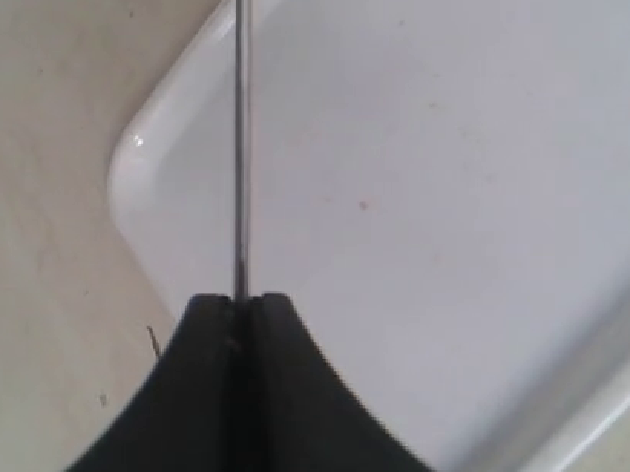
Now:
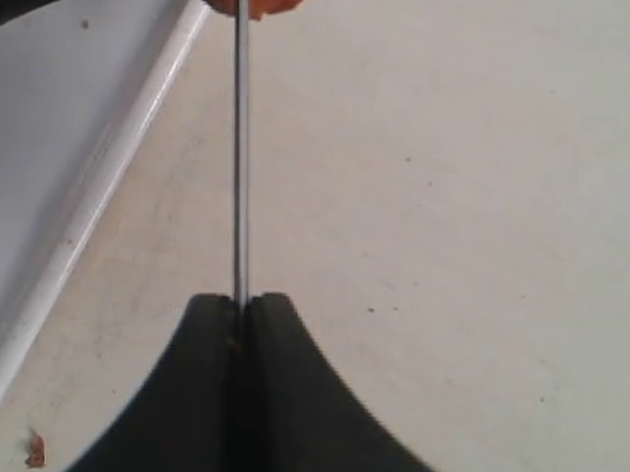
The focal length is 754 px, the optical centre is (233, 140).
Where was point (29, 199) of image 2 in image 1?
[620, 237]
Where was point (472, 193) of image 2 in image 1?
out of view
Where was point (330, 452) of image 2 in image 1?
on the gripper
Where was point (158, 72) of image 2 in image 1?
out of view
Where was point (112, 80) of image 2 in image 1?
out of view
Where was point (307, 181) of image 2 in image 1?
out of view
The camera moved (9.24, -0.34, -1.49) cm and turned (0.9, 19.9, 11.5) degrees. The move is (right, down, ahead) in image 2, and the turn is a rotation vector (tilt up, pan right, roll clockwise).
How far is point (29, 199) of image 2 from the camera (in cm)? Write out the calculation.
Match in image 1: (620, 237)
Lens distortion: small
With the camera's turn undone = (620, 237) rotated by (-0.9, -19.9, -11.5) degrees = (342, 192)
Parallax in x = 342 - 29 = 313 px
Pixels from centre = 342 - 233 = 109 px
Depth = (focal length * move right - pixels from centre * move ahead) / parallax = (754 * 9.24 - 109 * (-1.49)) / 313 = (6966.96 - (-162.41)) / 313 = 7129.37 / 313 = 22.8 cm
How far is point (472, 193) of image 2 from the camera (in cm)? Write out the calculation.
Match in image 1: out of view, so can't triangulate
Depth by eye ≈ 18.5 cm
